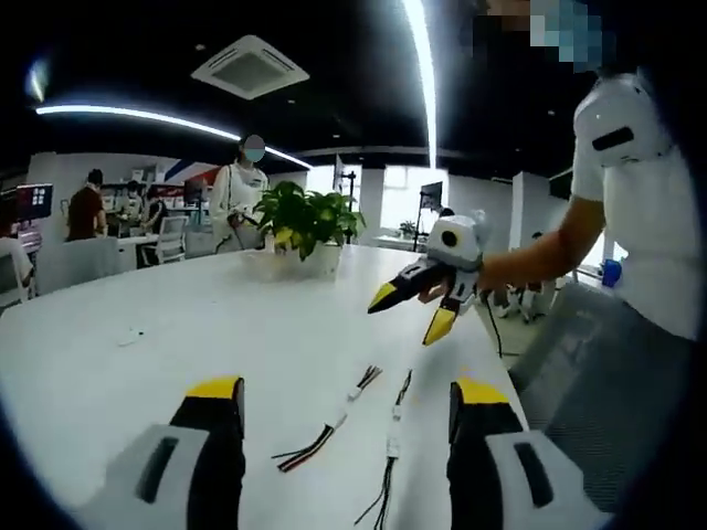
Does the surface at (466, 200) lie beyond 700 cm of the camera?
No
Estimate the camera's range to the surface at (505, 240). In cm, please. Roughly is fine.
461 cm
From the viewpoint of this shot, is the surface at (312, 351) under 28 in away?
Yes
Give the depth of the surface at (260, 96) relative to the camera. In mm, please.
2495 mm
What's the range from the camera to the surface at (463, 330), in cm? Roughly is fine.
44 cm
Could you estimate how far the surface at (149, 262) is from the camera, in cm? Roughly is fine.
204 cm
